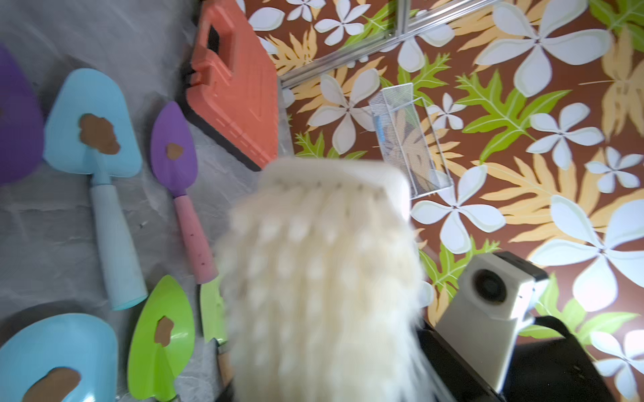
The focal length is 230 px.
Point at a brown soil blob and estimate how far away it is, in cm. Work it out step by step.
Pixel: (97, 129)
Endpoints: (93, 147), (107, 120)
Apparent span = √((107 - 93)² + (147 - 120)²) = 30 px
Real span ≈ 2.8 cm
Distance from the camera = focal length · real span / apparent span = 230 · 2.8 / 30 = 21.5 cm
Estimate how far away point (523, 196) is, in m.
0.577
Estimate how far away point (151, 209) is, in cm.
25.1
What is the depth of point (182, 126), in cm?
29.7
